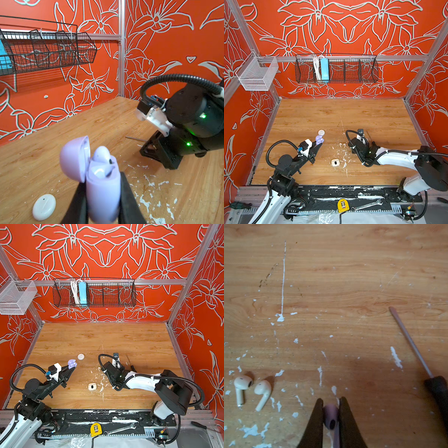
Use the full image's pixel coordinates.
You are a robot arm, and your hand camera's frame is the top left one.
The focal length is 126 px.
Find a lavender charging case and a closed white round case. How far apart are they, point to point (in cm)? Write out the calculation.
Lavender charging case: at (103, 199), depth ≈ 6.6 cm
Closed white round case: at (44, 207), depth ≈ 28.3 cm
Gap in the image plane ≈ 21.0 cm
Depth gap = 28.3 - 6.6 = 21.7 cm
Straight-line distance = √(gap in the image plane² + depth gap²) = √(21.0² + 21.7²) = 30.2 cm
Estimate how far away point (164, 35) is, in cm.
70.4
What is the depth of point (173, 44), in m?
0.687
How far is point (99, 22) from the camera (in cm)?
74.4
